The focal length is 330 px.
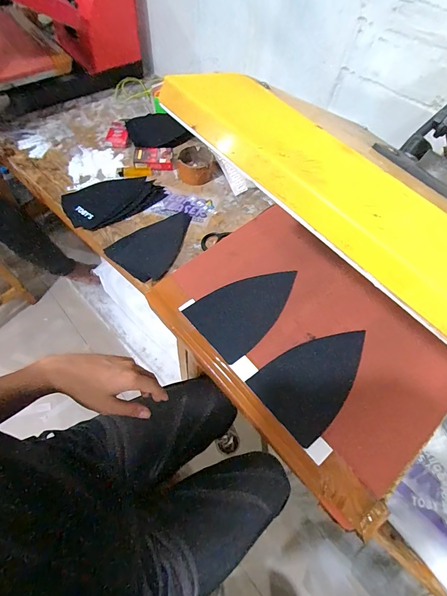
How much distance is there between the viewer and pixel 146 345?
131.0cm

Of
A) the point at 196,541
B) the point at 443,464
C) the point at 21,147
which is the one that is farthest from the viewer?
the point at 21,147

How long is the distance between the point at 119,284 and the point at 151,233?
71.1 centimetres

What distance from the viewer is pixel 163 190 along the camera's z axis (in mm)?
798

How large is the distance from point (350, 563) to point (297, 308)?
0.997 m

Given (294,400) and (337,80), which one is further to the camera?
(337,80)

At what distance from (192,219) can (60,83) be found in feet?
2.088

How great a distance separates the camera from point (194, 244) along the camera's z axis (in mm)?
717

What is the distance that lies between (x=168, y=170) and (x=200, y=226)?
19.4 centimetres

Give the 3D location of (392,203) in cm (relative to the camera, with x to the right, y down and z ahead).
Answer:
(10.7, -6.0, 20.9)

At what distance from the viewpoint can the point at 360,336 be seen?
44.8cm

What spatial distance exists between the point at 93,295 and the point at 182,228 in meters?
0.916

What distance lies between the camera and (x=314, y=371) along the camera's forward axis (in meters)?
0.424

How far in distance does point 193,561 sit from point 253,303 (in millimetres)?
442

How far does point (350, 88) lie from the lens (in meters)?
0.657

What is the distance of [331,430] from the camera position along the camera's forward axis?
0.387m

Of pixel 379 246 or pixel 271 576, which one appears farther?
pixel 271 576

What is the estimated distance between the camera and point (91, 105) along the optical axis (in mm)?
1005

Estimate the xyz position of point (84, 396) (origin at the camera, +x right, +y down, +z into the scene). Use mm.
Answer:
(-180, 127, 428)

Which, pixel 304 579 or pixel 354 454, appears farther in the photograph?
pixel 304 579

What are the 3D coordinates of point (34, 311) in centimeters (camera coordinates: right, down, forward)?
(-85.2, 6.2, 149.0)

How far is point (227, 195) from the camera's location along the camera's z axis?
2.580ft

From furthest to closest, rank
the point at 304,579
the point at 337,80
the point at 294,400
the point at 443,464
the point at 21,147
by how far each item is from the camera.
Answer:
the point at 304,579, the point at 21,147, the point at 337,80, the point at 443,464, the point at 294,400
